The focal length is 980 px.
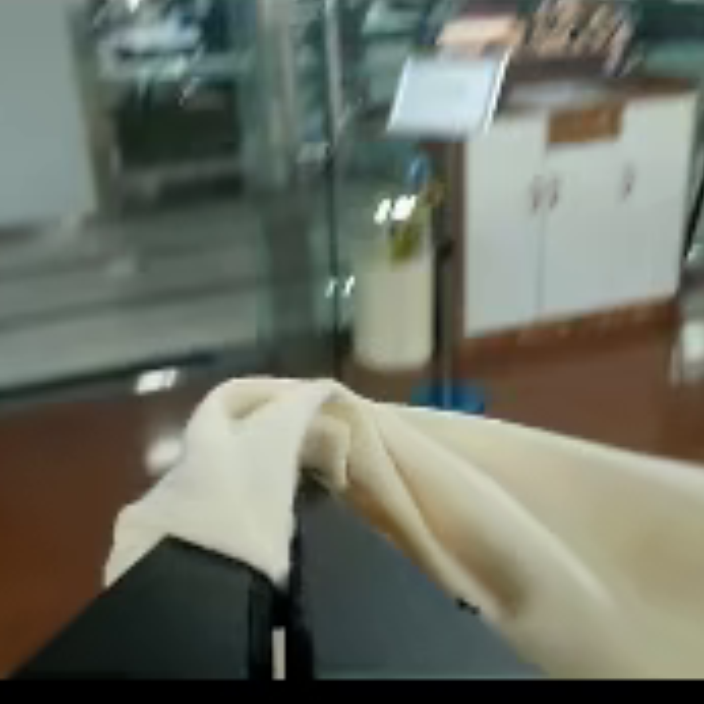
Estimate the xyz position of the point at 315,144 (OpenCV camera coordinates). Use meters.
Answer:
(-0.095, -0.538, 2.535)

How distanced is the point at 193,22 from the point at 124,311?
78.6 centimetres

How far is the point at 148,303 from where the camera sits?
105.48 inches

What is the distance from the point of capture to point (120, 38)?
7.827 feet

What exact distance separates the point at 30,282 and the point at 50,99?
0.482 metres

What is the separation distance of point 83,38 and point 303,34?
0.537 m

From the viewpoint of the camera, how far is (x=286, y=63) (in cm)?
242.1

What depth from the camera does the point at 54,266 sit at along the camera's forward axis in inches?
100.48

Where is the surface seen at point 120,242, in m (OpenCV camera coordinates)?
(-0.622, -0.296, 2.596)

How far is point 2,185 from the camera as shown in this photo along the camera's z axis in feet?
7.922

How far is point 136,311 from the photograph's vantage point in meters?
2.674

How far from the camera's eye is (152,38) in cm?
241.3

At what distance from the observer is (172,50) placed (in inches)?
96.17

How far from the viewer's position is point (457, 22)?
2480 millimetres

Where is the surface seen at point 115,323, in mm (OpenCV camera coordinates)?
(-650, -79, 2662)

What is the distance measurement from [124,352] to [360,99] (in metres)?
0.945

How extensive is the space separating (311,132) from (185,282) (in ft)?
1.799
